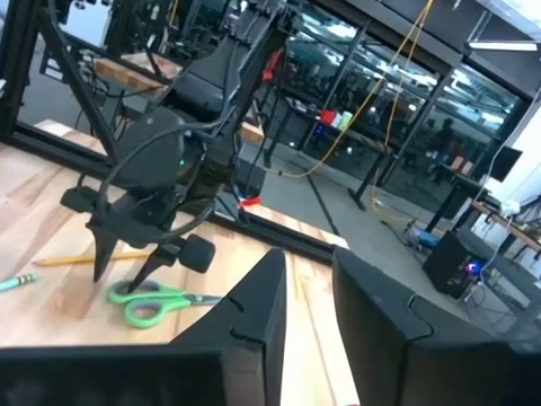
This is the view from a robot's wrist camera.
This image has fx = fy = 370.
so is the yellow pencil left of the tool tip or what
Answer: yes
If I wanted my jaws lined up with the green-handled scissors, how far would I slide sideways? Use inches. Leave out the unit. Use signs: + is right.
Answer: -6.7
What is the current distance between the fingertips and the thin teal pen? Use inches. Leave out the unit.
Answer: 16.3
